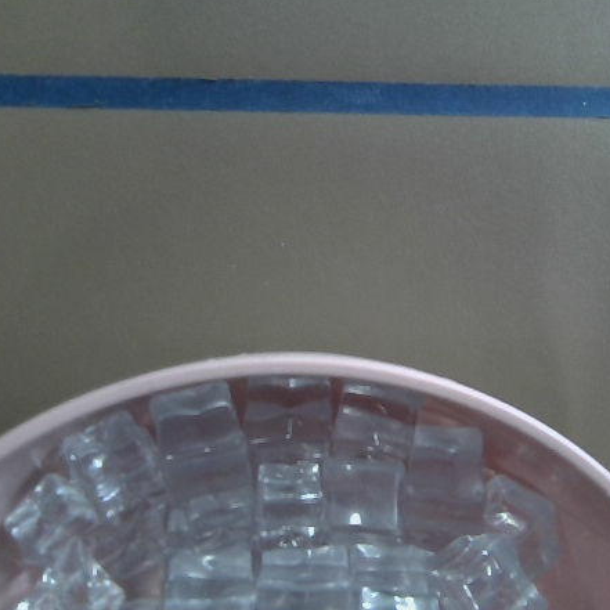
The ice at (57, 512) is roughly 2.2 cm across.
